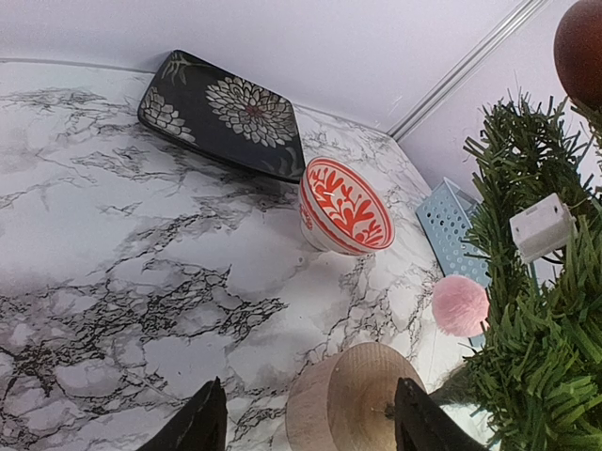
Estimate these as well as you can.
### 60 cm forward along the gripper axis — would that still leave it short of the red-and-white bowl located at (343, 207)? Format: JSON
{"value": false}

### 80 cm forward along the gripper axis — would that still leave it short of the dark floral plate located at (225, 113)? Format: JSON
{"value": false}

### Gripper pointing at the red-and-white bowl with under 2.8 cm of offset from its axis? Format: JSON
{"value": false}

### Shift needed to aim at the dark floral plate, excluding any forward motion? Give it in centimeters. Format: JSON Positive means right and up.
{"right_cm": -10.2, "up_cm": 6.8}

